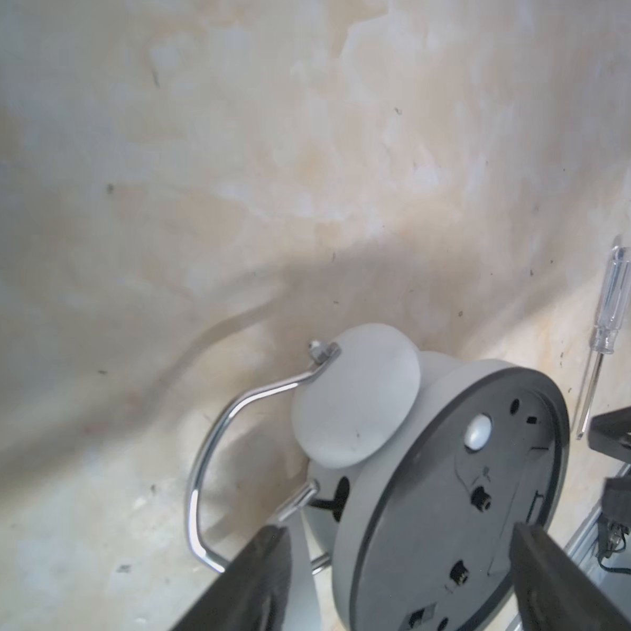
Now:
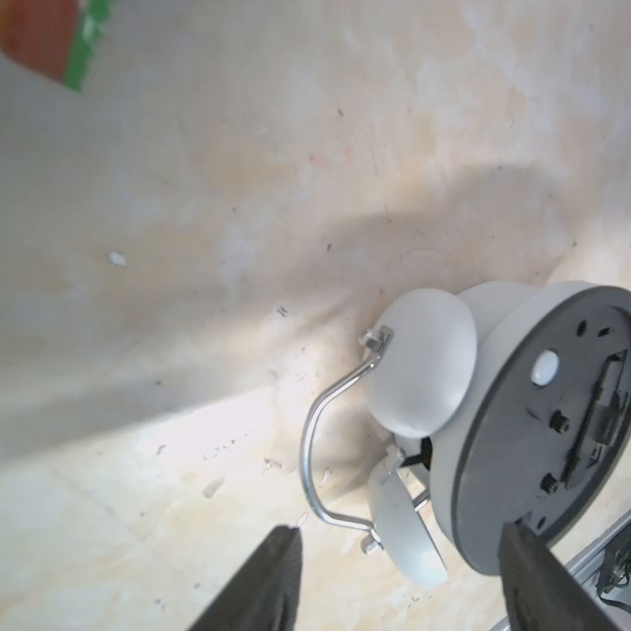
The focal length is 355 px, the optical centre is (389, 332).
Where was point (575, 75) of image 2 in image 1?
[394, 168]
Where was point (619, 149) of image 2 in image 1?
[481, 202]
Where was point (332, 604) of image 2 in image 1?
out of view
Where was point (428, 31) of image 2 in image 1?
[173, 239]
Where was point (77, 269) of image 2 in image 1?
out of view
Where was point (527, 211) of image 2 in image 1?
[388, 321]
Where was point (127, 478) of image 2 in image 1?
out of view
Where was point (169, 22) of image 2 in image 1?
out of view
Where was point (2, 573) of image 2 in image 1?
out of view
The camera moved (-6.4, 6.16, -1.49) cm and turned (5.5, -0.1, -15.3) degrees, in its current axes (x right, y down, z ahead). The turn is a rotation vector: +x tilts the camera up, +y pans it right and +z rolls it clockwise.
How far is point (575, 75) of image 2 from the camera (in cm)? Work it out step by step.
Match in image 1: (394, 168)
Lens distortion: small, but non-square pixels can throw off triangulation
Depth ≈ 15.2 cm
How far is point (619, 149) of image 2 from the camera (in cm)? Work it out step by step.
Match in image 1: (481, 202)
Lens distortion: small, but non-square pixels can throw off triangulation
Depth ≈ 18.3 cm
